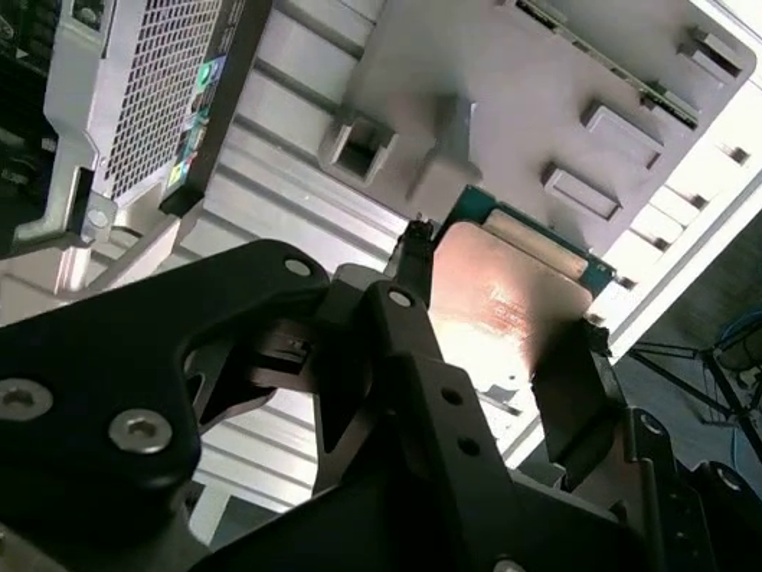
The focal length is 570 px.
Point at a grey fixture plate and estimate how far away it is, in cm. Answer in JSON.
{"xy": [535, 87], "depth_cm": 36.6}
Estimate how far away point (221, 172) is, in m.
0.409
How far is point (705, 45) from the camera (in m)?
0.336
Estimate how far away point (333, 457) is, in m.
0.100
